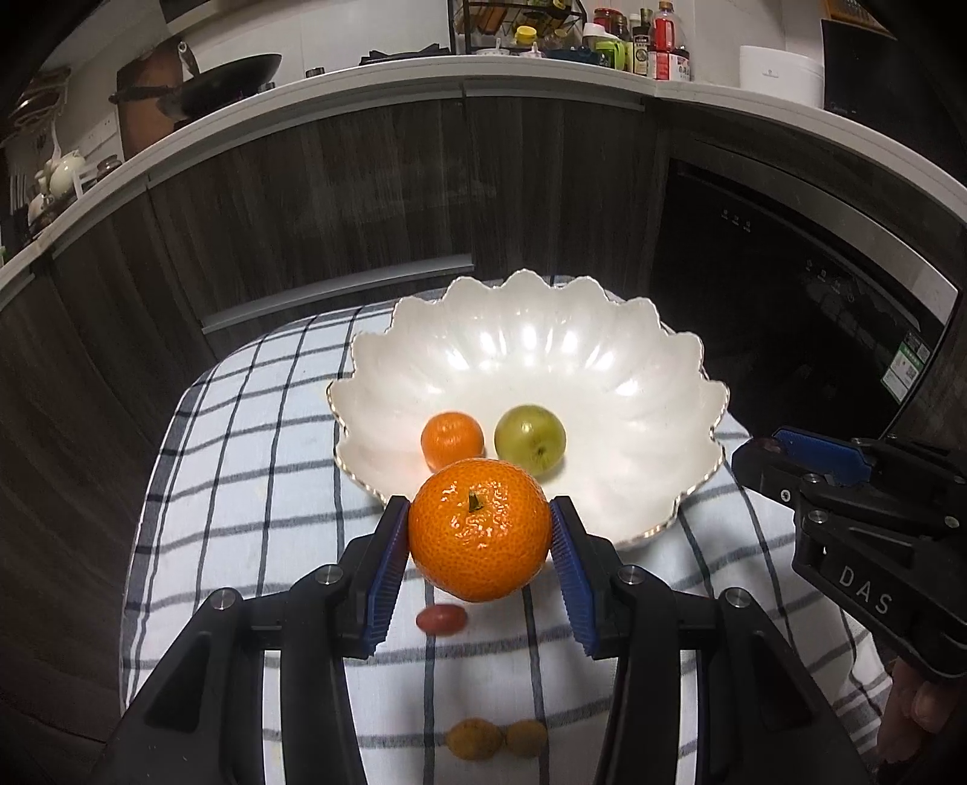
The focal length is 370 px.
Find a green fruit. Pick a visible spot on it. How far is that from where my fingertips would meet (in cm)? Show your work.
Where the fingertips would meet: at (478, 507), depth ≈ 13.1 cm
Green fruit: at (529, 437), depth ≈ 23.4 cm
Ahead = object depth − fingertip depth = 23.4 − 13.1 = 10.3 cm
Right of the fingertips ≈ 3.2 cm
Down from the fingertips ≈ -1.8 cm
Distance = √(ahead² + right² + down²) = √(10.3² + 3.2² + (-1.8)²) = 10.9 cm
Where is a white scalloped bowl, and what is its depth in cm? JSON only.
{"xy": [633, 396], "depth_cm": 30.2}
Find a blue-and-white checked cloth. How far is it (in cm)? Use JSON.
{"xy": [249, 502], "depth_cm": 25.3}
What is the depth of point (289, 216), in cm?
52.3
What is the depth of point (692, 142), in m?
0.457
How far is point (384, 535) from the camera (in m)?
0.092
